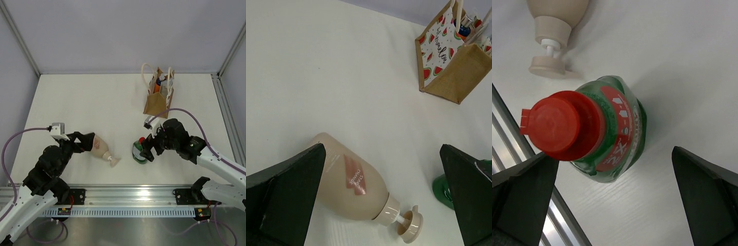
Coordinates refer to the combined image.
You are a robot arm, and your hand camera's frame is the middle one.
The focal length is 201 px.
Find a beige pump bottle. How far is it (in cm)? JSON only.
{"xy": [350, 184], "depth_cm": 27.2}
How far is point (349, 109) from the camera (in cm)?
40.6
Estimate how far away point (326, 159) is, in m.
0.27
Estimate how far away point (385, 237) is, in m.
0.32
